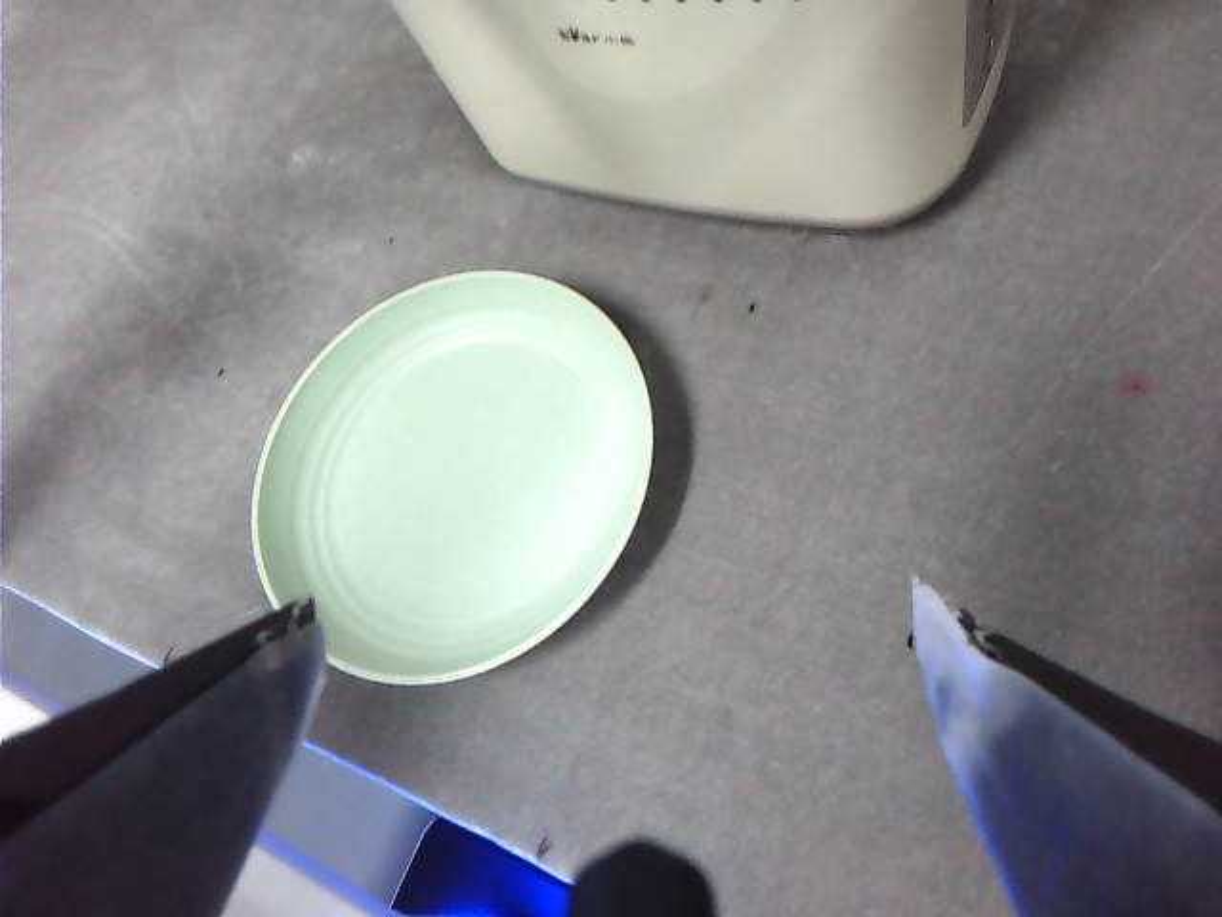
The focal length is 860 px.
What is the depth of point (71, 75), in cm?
63.8
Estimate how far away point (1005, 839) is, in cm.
10.9
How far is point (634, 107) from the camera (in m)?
0.350
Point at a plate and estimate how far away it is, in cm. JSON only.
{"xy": [451, 478], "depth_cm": 40.1}
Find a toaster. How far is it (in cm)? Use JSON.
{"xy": [833, 113], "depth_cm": 31.6}
